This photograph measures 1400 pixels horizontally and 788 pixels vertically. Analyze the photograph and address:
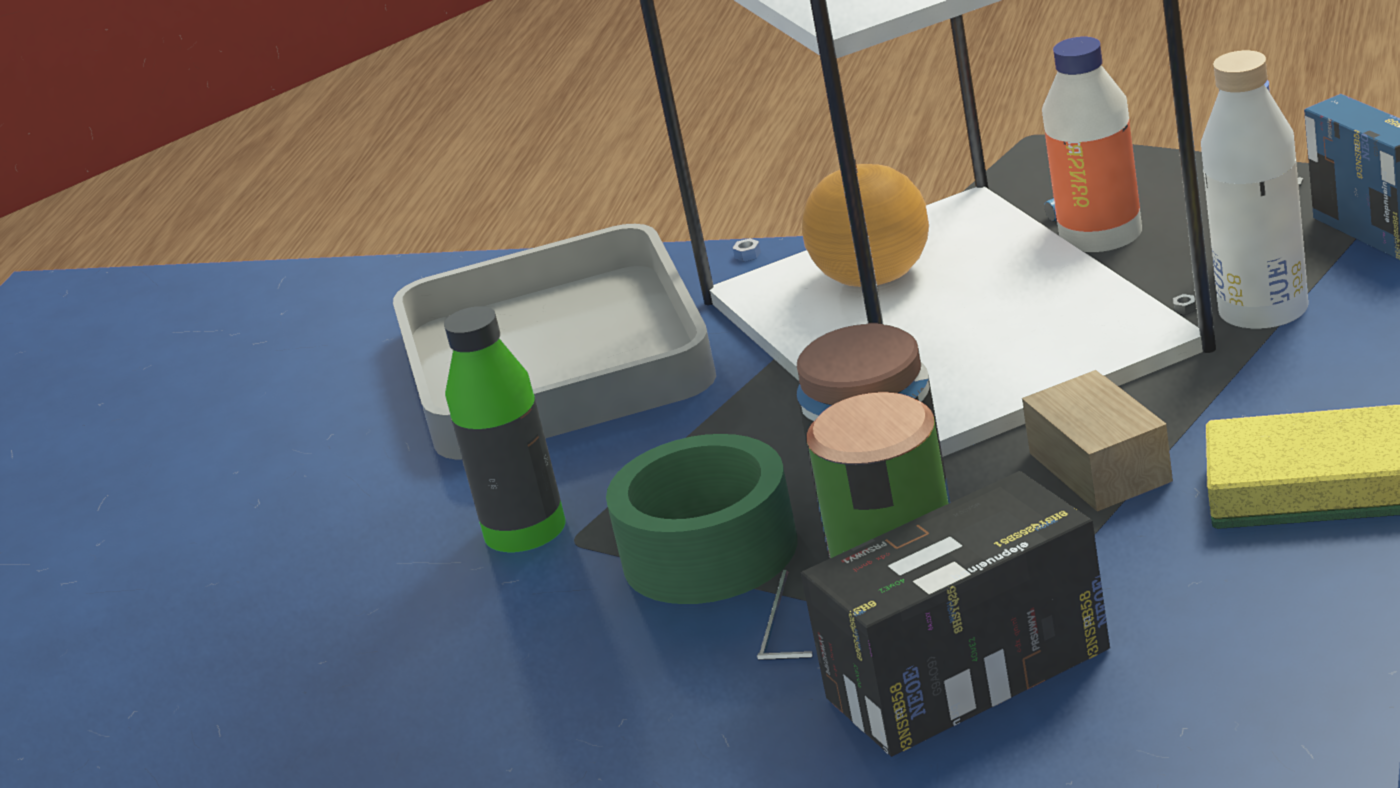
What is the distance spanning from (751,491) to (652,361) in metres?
0.210

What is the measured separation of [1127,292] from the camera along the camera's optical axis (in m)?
1.663

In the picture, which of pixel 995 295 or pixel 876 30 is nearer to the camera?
pixel 876 30

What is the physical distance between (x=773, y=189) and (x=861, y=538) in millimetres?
2774

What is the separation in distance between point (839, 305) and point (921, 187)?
2325mm

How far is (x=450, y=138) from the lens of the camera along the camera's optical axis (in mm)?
4528

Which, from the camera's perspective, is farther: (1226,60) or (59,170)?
(59,170)

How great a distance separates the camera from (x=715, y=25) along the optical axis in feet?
15.576

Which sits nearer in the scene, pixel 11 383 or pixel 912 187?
pixel 912 187

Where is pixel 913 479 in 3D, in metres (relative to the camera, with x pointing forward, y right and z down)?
(1.350, 0.108, 0.043)

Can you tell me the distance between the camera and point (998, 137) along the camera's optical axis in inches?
162.19

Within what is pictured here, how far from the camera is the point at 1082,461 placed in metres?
1.471

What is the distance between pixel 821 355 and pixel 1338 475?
0.922 ft

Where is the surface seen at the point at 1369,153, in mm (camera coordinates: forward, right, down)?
(1641, 412, -148)

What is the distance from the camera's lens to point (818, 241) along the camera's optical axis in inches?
67.08

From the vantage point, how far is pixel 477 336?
1497 mm

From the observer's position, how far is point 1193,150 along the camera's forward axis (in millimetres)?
1538
